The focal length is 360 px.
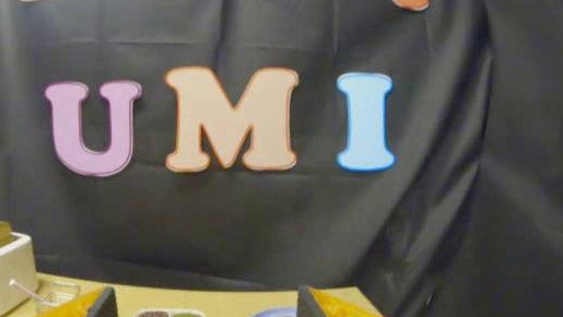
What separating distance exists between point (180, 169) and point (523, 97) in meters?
1.012

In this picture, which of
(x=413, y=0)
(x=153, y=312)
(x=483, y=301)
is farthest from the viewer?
(x=413, y=0)

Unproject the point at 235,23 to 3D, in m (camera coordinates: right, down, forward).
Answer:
(-0.118, -0.441, 0.949)

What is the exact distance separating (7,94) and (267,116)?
86.2 cm

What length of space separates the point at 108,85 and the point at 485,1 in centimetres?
125.6

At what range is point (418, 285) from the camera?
95.7 centimetres

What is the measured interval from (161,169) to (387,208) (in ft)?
2.099

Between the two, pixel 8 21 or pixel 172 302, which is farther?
pixel 8 21

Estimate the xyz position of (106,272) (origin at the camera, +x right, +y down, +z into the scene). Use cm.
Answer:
(-53.0, 41.4, 96.7)

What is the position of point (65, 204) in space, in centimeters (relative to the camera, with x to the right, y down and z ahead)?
(-65.9, 16.8, 95.1)

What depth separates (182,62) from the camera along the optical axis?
0.947 metres

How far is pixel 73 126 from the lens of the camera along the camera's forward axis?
0.942 meters

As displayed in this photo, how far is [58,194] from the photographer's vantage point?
949 mm

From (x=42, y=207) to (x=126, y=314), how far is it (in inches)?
22.40

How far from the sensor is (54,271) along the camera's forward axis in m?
0.954

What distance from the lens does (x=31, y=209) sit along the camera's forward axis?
0.945m

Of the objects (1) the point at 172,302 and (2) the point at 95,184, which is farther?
(2) the point at 95,184

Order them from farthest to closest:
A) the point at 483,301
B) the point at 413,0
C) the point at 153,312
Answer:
1. the point at 413,0
2. the point at 483,301
3. the point at 153,312

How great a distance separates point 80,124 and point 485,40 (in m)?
1.310

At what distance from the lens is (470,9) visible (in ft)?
3.108

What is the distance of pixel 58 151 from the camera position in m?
0.943

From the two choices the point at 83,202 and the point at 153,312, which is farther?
the point at 83,202

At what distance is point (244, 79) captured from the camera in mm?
957
